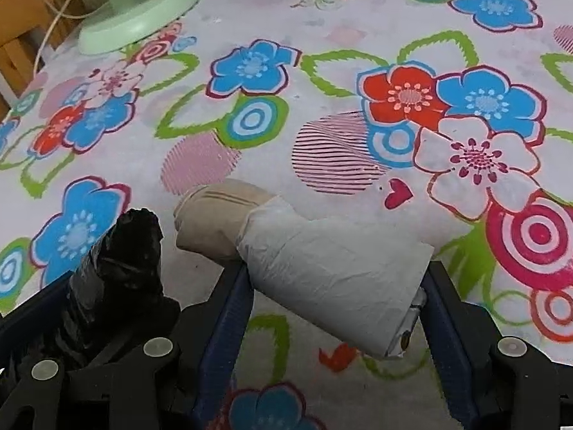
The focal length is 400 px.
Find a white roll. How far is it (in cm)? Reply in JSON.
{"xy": [346, 277], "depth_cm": 10.5}
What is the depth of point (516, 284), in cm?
15.4
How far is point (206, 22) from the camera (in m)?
0.38
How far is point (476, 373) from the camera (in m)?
0.07
